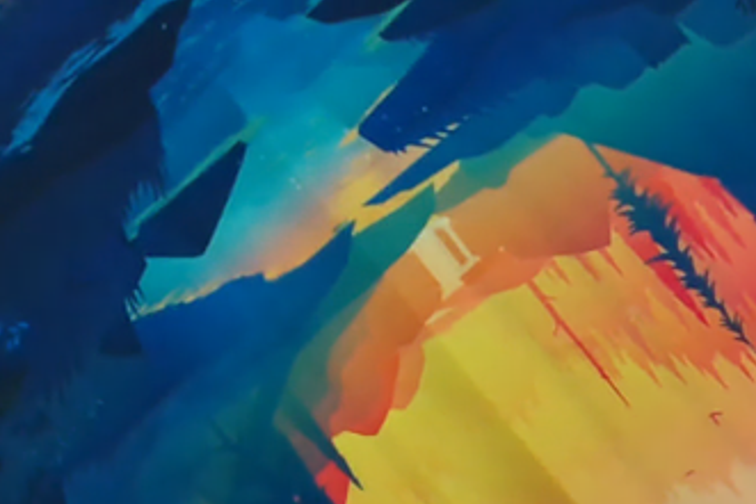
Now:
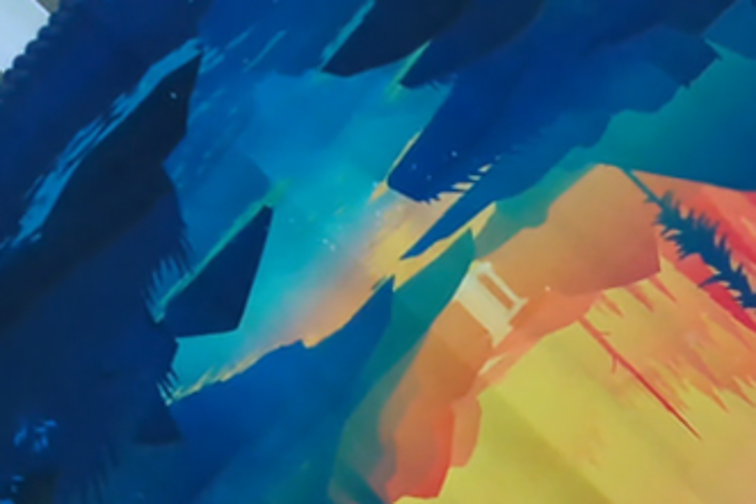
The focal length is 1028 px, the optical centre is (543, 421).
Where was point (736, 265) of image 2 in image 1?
[683, 246]
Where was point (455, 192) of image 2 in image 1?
[422, 147]
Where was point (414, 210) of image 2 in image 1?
[381, 160]
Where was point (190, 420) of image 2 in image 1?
[152, 337]
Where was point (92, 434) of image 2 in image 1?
[60, 340]
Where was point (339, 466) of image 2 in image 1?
[286, 396]
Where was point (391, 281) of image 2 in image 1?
[352, 226]
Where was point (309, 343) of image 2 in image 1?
[269, 276]
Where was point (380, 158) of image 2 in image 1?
[353, 106]
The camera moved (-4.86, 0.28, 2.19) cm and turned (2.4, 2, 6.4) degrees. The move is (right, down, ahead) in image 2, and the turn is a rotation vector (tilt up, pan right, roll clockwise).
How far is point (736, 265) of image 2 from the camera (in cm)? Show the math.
In image 1: (683, 246)
Lens distortion: small
Without the rotation = (683, 246) rotated by (-2.4, -2, -6.4) degrees = (628, 278)
Parallax in x = 628 - 736 = -108 px
Pixels from centre = 628 - 543 = 85 px
Depth = (focal length × move right - pixels from centre × move ahead) / parallax = (1028 × (-4.86) - 85 × 2.19) / (-108) = (-4996.08 - 186.15) / (-108) = -5182.23 / (-108) = 48.0 cm
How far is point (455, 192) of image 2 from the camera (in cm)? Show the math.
In image 1: (422, 147)
Lens distortion: small
Without the rotation = (422, 147) rotated by (-2.4, -2, -6.4) degrees = (360, 208)
Parallax in x = 360 - 455 = -95 px
Pixels from centre = 360 - 543 = -183 px
Depth = (focal length × move right - pixels from centre × move ahead) / parallax = (1028 × (-4.86) - (-183) × 2.19) / (-95) = (-4996.08 - (-400.77)) / (-95) = -4595.31 / (-95) = 48.4 cm
